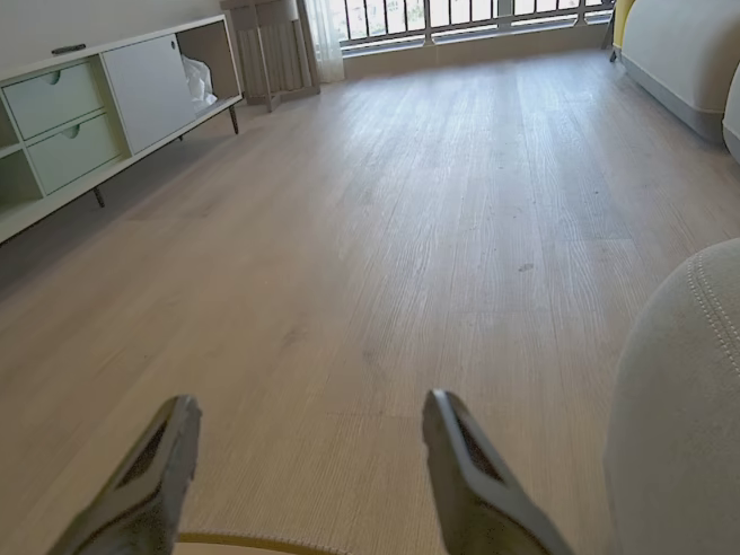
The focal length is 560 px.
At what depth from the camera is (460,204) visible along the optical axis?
1477 millimetres

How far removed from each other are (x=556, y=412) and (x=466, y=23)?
2.986 meters

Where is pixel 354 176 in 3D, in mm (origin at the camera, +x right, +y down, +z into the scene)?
(-51, -316, 1800)

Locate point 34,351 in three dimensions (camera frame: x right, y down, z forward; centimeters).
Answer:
(-71.0, 15.5, 110.5)

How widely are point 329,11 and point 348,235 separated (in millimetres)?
2317

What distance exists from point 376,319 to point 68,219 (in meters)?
1.371

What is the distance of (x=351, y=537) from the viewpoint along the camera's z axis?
63.9 centimetres

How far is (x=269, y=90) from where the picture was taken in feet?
9.629

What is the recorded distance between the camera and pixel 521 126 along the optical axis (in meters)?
2.002

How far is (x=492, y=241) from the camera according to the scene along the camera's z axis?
4.196 feet

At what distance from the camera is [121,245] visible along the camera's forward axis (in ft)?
5.158

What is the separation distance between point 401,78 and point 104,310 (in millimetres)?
2357

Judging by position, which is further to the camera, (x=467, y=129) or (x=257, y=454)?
(x=467, y=129)

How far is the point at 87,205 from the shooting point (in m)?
1.978

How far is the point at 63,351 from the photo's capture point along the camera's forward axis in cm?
109.1

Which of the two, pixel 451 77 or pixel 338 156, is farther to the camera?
pixel 451 77

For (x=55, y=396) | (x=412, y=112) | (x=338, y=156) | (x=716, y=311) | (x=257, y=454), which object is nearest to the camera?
(x=716, y=311)

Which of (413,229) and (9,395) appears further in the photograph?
(413,229)

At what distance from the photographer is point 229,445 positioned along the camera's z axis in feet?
2.606

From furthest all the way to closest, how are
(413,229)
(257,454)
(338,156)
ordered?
(338,156), (413,229), (257,454)

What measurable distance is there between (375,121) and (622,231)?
1.389 meters

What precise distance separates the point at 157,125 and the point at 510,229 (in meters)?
1.276

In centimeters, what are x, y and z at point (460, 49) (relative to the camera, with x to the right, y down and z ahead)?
(49.1, -125.3, 324.6)
